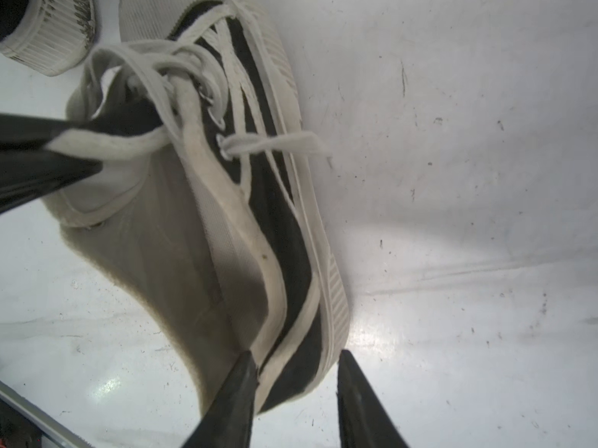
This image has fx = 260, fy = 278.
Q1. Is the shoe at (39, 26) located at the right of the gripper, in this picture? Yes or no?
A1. no

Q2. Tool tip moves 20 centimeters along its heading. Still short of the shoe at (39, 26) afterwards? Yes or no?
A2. no

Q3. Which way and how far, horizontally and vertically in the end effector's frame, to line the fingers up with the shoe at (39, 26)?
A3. left by 18.4 centimeters, up by 12.1 centimeters

